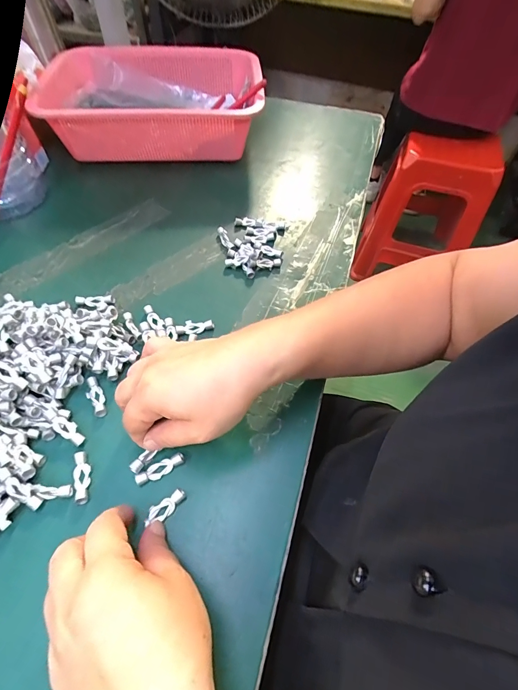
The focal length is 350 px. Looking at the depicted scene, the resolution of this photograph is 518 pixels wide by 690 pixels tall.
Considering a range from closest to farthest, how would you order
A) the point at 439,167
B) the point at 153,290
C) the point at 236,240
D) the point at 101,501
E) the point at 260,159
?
1. the point at 101,501
2. the point at 153,290
3. the point at 236,240
4. the point at 260,159
5. the point at 439,167

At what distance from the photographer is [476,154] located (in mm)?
1048

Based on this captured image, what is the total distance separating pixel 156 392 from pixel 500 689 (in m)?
0.195

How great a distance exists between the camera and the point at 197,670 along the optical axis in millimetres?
166

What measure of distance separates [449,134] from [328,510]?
133.2 cm

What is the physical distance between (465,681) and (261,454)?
7.13 inches

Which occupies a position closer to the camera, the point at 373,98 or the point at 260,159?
the point at 260,159

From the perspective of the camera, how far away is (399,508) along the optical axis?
0.572 feet

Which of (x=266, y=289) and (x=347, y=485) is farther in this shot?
(x=266, y=289)

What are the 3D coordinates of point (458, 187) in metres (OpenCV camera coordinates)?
(0.620, -0.489, 1.095)

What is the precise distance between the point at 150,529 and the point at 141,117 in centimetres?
46.8

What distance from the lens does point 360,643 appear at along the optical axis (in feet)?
0.519

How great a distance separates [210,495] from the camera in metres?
0.267

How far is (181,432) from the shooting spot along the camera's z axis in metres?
0.240

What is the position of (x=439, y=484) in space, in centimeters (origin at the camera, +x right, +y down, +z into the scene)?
(8.6, 6.6, 16.8)

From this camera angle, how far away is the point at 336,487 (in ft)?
0.958

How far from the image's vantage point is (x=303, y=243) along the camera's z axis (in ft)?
1.408

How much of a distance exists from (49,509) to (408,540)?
243 millimetres

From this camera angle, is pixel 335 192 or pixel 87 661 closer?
pixel 87 661

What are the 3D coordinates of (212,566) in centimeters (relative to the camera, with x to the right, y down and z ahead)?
(-3.1, 15.0, 24.0)

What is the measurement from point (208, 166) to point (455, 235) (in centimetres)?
113.0

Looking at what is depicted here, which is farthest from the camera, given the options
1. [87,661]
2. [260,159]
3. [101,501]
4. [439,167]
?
[439,167]

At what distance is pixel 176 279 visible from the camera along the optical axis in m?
0.386
